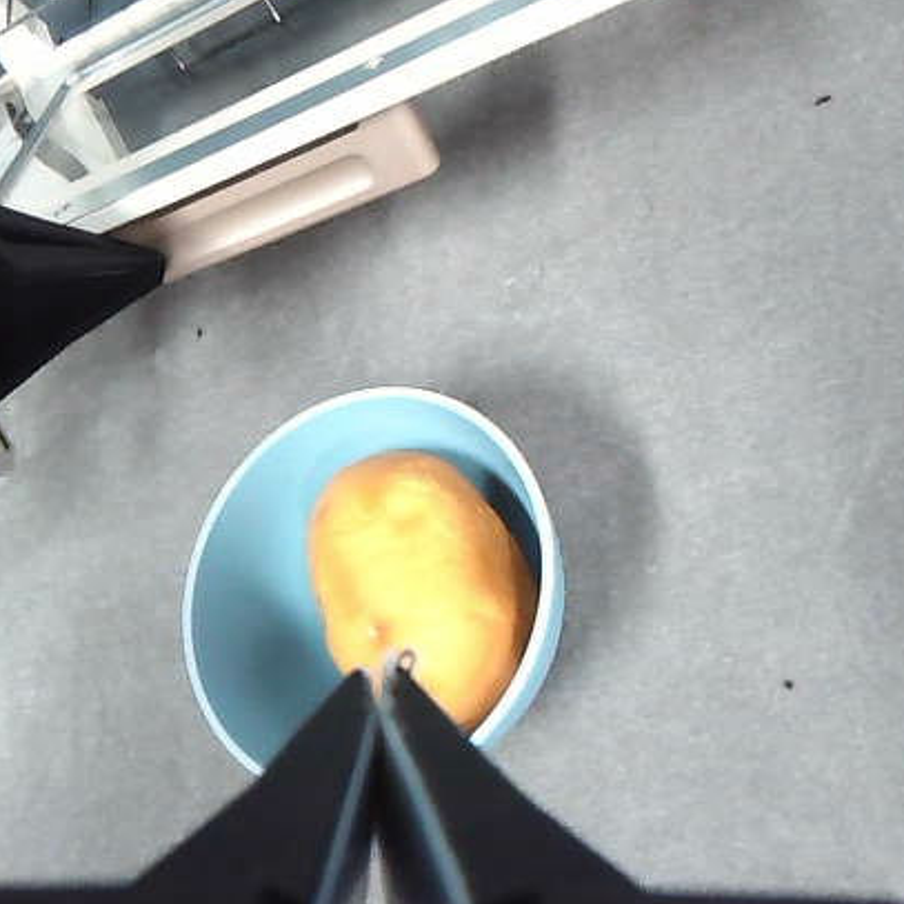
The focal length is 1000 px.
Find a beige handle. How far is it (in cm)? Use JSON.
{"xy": [380, 156], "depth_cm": 33.7}
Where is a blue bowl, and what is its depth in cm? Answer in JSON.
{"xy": [263, 669], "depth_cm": 31.8}
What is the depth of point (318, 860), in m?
0.084
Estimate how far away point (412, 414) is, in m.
0.302
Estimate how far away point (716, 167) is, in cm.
32.9
